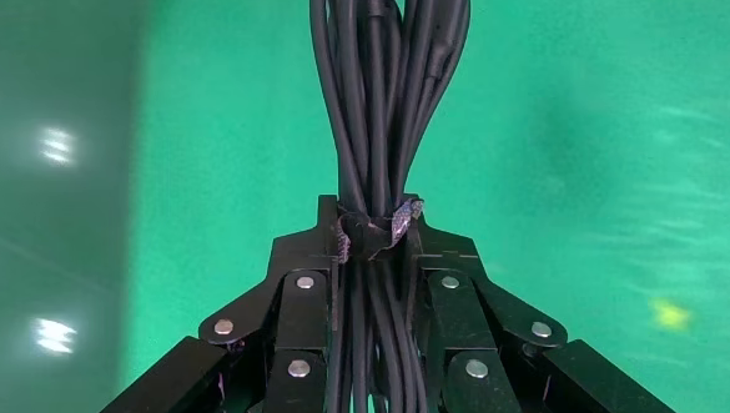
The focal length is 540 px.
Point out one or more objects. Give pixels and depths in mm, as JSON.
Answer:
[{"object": "coil", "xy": [371, 86], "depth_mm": 139}]

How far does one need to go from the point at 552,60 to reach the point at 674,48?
2.01 inches

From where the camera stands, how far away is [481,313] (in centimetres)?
11.2

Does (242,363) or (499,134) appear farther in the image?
(499,134)

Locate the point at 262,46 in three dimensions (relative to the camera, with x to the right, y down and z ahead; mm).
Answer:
(-61, -95, 321)

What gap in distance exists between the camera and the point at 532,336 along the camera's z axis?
0.358 feet

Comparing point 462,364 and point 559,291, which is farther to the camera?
point 559,291

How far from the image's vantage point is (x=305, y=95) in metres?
0.317

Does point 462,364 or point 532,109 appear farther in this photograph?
point 532,109

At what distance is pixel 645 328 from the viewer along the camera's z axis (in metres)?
0.266

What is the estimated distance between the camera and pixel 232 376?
0.102 meters

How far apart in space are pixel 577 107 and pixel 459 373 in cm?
19.9

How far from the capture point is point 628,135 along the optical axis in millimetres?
255

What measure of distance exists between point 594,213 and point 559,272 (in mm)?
34

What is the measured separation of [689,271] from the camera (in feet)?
0.843

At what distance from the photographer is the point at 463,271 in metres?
0.130

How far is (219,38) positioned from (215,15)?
14 millimetres

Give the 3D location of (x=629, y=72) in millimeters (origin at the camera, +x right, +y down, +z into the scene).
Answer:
(120, -61, 251)
